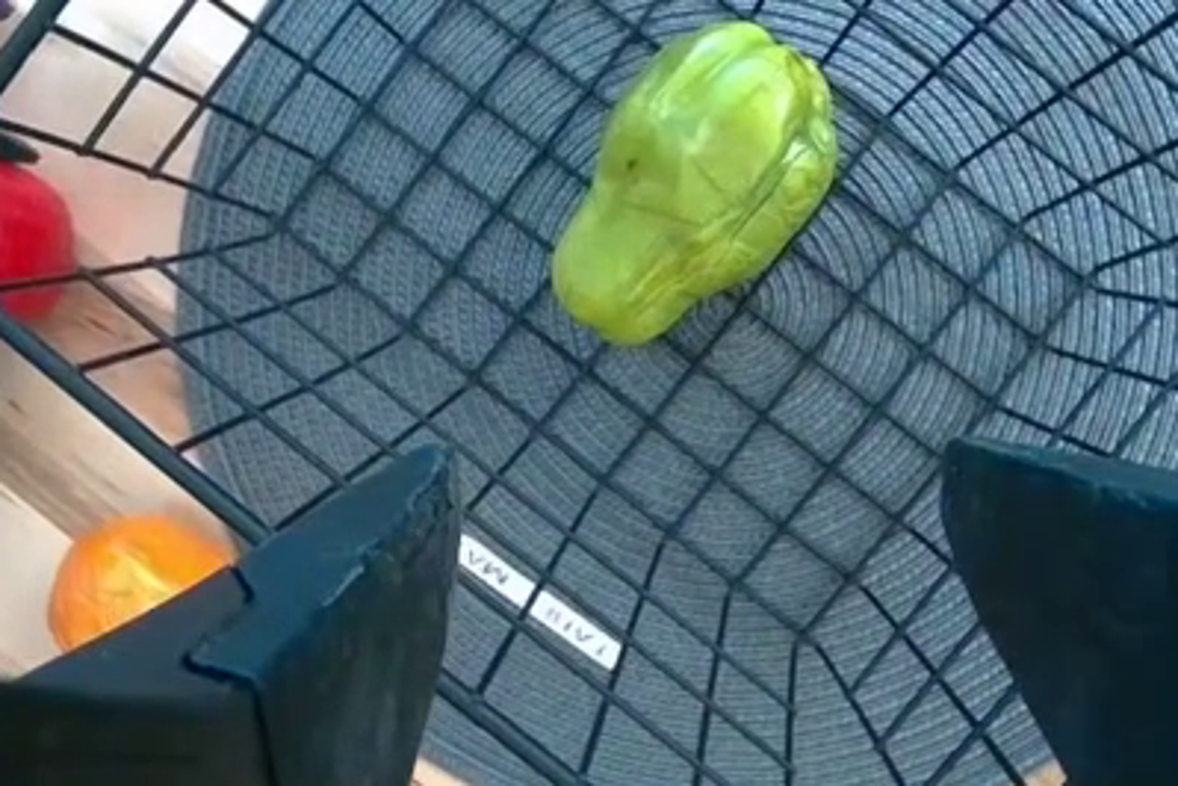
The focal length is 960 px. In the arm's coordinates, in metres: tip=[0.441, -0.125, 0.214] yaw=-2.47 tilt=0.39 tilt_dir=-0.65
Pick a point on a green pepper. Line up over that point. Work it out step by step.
Green pepper: pixel (695, 181)
Spot straight below the gripper: (712, 381)
Error right in the picture ~ -0.005 m
Error up in the picture ~ 0.059 m
Picture right, in the arm's axes = (cos(yaw), sin(yaw)) = (cos(-2.47), sin(-2.47)) = (-0.783, -0.622)
Picture up, in the arm's axes = (-sin(yaw), cos(yaw)) = (0.622, -0.783)
Move = error right * picture right + error up * picture up = -0.005 * (-0.783, -0.622) + 0.059 * (0.622, -0.783) = (0.041, -0.043) m
Goal = tip + move = (0.441, -0.125) + (0.041, -0.043) = (0.482, -0.168) m
Distance to move = sqrt(0.041**2 + (-0.043)**2) = 0.059 m
Lined up already (within 0.02 m)? 0.059 >= 0.02, so no
